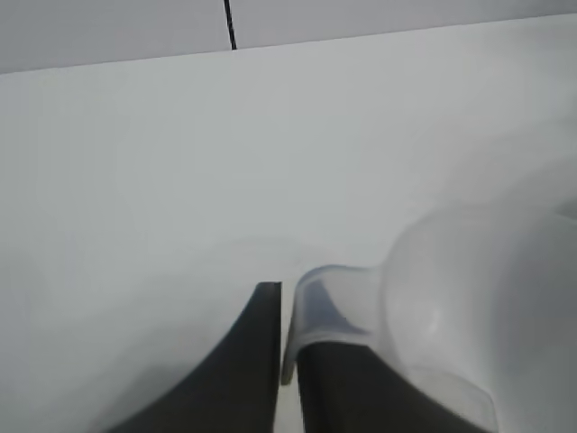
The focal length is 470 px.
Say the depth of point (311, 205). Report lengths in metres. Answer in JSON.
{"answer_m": 0.242}
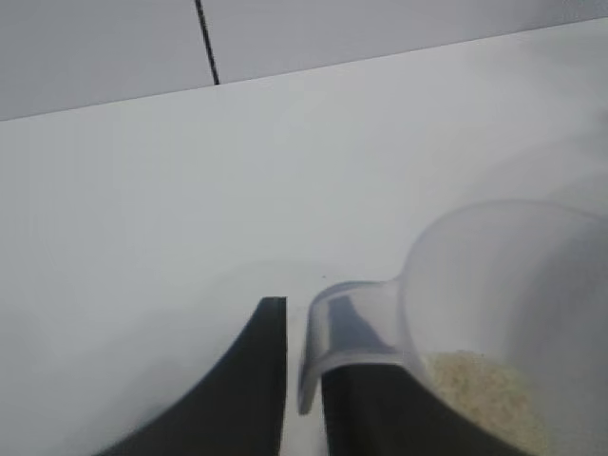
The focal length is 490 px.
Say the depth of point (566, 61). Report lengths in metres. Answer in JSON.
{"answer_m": 0.329}
